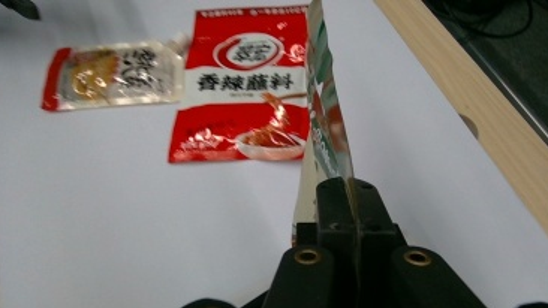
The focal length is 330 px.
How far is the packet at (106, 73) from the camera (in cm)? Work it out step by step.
Actual span ≈ 15.7 cm
Endpoints: (47, 78), (182, 68)
Apparent span = sqrt((182 - 47)^2 + (78 - 68)^2) = 135 px
Depth = focal length * actual span / apparent span = 330 * 15.7 / 135 = 38.4 cm
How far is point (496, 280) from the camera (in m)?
0.307
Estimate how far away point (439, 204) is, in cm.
33.8
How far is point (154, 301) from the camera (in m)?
0.299
